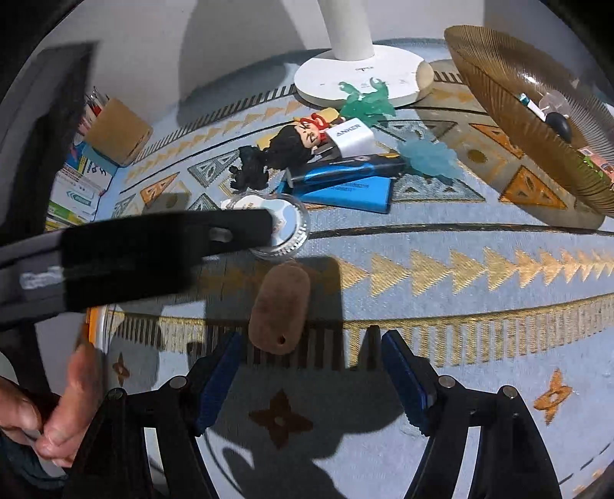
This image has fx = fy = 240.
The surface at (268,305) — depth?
144 mm

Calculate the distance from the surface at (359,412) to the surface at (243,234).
117 mm

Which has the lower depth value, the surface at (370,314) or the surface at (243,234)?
the surface at (243,234)

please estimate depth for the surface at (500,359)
102 mm

